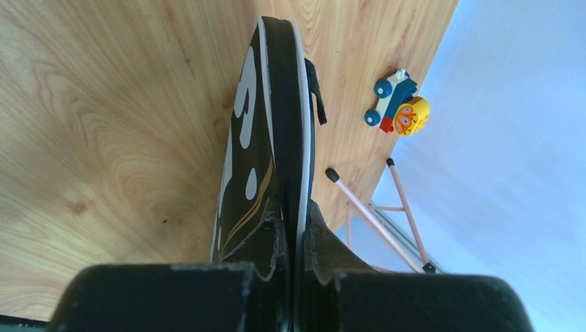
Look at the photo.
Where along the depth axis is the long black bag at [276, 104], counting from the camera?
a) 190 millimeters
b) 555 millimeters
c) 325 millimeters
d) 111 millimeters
d)
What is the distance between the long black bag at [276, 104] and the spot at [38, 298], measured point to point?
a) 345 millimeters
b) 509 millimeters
a)
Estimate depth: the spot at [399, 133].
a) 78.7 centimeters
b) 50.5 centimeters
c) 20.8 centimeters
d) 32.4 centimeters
b)
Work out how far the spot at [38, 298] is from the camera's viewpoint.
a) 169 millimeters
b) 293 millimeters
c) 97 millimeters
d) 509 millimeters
b)
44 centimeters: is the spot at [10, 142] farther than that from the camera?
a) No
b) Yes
a)
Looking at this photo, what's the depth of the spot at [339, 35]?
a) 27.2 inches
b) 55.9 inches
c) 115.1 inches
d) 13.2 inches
d)
